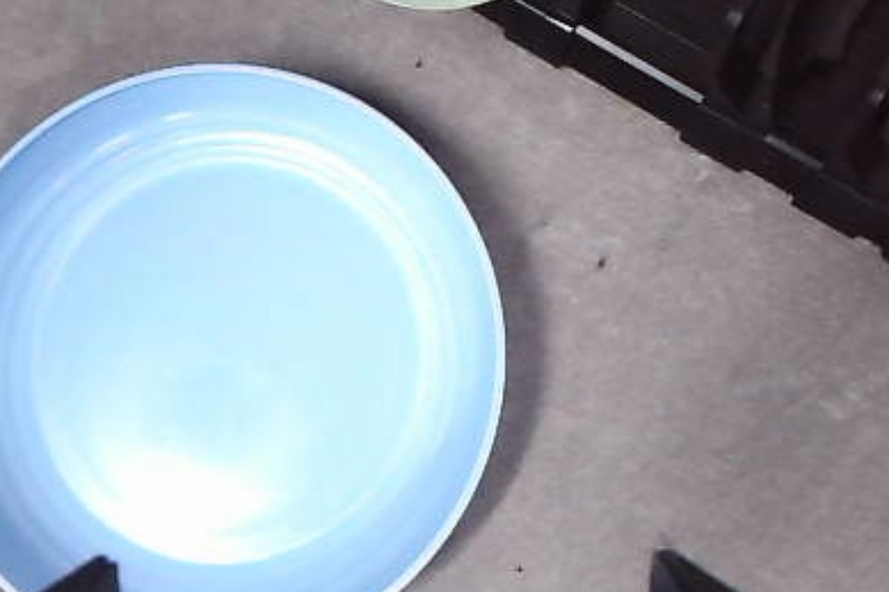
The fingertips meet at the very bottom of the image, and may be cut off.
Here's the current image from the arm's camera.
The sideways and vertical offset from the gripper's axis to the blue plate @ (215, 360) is 5.8 cm to the left and 6.5 cm down.
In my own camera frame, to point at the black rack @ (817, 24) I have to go up.
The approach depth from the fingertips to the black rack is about 24.4 cm.
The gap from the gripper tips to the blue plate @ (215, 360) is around 24.6 cm.
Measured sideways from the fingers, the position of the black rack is 14.1 cm to the right.
